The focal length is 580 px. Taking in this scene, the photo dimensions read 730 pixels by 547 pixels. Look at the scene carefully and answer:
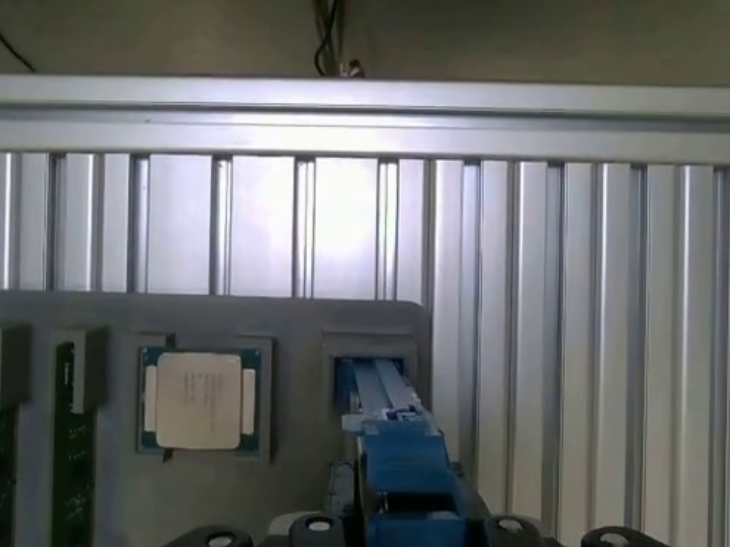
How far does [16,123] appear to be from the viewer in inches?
10.66

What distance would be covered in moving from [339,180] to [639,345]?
16.4cm

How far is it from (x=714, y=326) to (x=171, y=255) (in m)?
0.26

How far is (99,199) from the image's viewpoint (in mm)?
275

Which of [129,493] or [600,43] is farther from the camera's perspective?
[600,43]

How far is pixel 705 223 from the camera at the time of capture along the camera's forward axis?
0.924 feet

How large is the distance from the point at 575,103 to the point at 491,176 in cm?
5.3

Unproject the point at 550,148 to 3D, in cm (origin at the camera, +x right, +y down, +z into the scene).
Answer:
(8.9, -6.0, 27.8)

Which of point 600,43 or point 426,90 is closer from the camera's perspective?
point 426,90

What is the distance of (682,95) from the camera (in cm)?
27.9

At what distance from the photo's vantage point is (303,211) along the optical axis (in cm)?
27.7

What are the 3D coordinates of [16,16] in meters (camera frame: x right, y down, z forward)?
(-0.679, -0.501, 1.090)

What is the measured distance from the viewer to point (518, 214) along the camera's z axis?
0.916 ft

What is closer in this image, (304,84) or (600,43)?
(304,84)

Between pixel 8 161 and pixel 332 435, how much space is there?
203mm

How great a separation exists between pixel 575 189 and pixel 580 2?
103.1cm

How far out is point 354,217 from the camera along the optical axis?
10.90 inches

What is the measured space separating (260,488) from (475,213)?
163mm

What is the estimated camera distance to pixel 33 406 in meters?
0.26

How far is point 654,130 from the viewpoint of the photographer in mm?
280

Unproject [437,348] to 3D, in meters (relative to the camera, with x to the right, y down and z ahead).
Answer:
(0.034, 0.035, 0.278)
